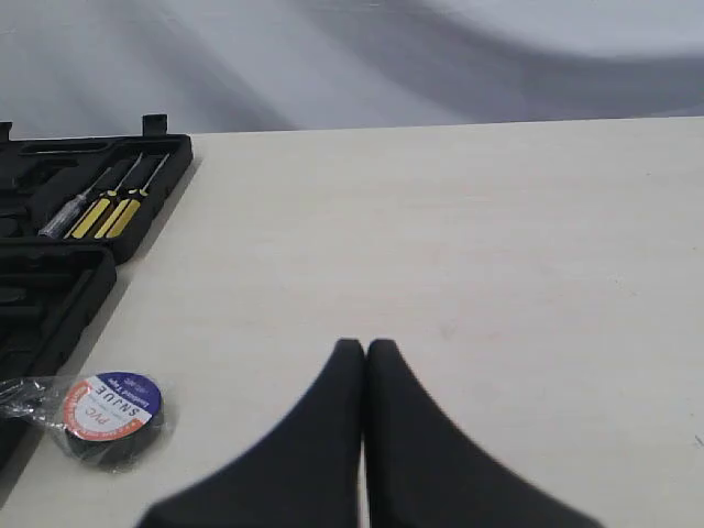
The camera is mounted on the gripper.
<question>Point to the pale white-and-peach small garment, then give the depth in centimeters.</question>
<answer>I'd need a view that shows the pale white-and-peach small garment, and this one doesn't.</answer>
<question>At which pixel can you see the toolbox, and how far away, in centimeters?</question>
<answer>(66, 292), 40 centimetres</answer>
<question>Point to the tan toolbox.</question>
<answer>This image doesn't seem to have a tan toolbox in it.</answer>
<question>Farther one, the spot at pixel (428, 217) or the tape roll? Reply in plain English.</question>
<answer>The spot at pixel (428, 217) is deeper.</answer>
